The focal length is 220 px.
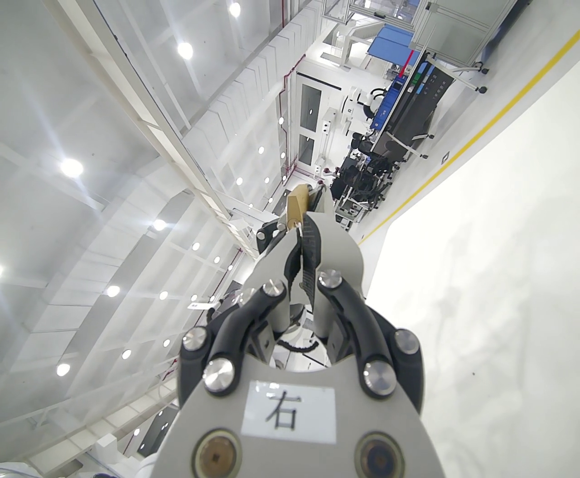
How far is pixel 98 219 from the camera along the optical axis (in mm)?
3319

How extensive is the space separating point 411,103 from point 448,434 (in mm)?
3120

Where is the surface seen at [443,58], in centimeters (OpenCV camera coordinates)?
(165.9, -182.8, 223.6)

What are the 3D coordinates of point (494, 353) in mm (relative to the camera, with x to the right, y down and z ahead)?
(190, 120, 188)

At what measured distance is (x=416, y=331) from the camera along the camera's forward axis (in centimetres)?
32.1

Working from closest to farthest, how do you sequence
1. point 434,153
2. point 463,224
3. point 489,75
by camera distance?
point 463,224 → point 489,75 → point 434,153

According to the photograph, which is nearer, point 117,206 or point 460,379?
point 460,379

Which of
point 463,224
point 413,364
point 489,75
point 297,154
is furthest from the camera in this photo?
point 297,154

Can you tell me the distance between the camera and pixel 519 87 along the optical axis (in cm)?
138.0

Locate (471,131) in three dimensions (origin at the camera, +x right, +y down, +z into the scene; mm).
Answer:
(1626, -860, 1890)

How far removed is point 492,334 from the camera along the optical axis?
198mm

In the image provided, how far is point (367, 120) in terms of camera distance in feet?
12.640

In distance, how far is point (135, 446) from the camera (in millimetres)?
4653

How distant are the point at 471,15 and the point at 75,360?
7.353 meters

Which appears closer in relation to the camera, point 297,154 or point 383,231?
point 383,231

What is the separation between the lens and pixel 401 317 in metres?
0.383

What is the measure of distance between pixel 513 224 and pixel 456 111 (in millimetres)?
3090

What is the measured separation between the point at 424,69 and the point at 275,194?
5913 millimetres

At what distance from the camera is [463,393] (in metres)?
0.199

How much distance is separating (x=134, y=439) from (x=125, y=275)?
4451mm

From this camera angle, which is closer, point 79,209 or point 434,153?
point 434,153

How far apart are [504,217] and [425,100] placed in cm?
287.7

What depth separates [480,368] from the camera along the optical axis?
19.5cm
